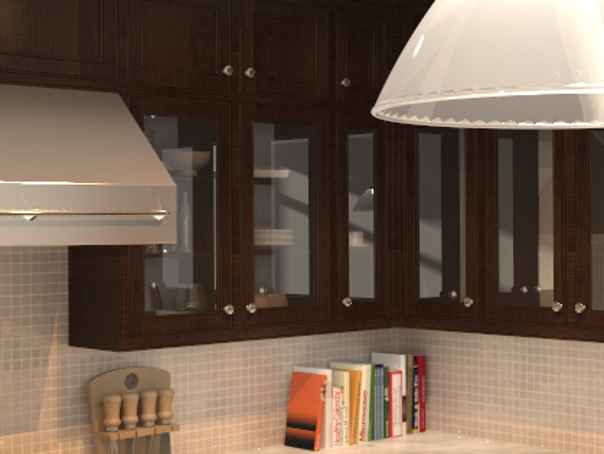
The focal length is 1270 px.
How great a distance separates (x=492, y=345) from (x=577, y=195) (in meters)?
0.88

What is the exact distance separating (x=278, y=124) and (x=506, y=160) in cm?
79

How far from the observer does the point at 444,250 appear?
14.9 feet

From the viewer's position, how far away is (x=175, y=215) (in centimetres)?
369

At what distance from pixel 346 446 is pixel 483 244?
0.92 m

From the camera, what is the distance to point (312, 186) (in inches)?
175

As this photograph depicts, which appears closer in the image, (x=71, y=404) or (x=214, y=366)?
(x=71, y=404)

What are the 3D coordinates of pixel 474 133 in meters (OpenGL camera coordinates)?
(0.60, 0.33, -4.42)

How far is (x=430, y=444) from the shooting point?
4.67 metres

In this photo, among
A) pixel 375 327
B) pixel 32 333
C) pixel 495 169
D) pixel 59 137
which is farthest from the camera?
pixel 375 327

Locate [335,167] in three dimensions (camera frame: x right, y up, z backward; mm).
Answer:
(119, 209, -4502)

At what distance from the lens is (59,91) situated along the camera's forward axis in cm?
377

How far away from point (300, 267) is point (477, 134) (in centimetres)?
77

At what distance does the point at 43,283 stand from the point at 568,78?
3.43 metres

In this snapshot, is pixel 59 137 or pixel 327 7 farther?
pixel 327 7

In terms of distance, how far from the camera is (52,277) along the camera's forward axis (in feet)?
13.5

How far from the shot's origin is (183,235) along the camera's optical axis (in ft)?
13.4

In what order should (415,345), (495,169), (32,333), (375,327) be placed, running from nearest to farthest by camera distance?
(32,333) < (495,169) < (375,327) < (415,345)

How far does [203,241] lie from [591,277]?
1255 mm

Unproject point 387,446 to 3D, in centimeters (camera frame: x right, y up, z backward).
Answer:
(31, -80, -466)

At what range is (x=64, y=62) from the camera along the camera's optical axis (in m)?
3.79

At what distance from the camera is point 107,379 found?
4167 mm

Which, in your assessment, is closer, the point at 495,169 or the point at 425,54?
the point at 425,54
